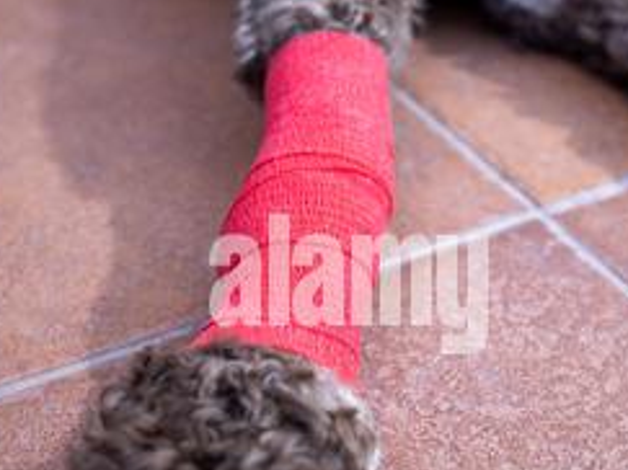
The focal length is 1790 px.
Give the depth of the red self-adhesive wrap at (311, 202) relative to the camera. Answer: 49.9 cm
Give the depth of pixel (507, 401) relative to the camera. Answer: 51.1 cm
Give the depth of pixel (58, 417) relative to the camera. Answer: 50.5 cm
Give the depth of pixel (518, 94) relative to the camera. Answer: 64.7 cm
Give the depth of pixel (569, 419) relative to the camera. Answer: 50.5 cm
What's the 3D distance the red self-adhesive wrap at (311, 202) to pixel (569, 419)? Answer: 9.5 cm
